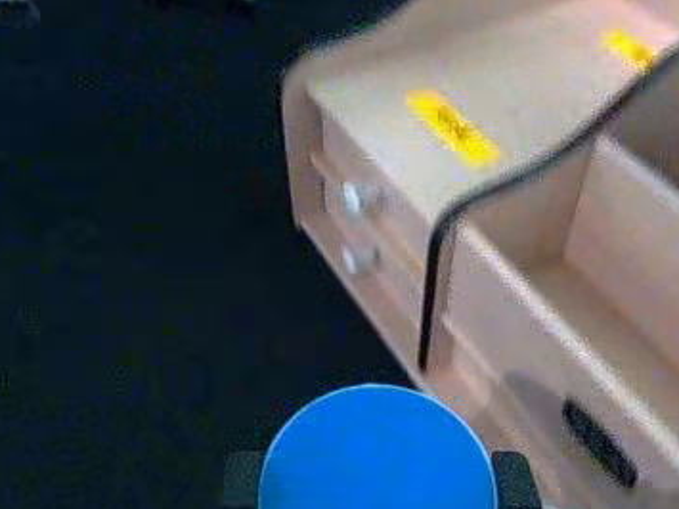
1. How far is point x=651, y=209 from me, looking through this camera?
Point x=651, y=209 sits about 9.7 in away.
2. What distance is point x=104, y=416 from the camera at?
Somewhere near 12.0 in.
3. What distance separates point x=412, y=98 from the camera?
Around 12.4 in.
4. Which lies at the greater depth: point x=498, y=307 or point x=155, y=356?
The farther one is point x=155, y=356.
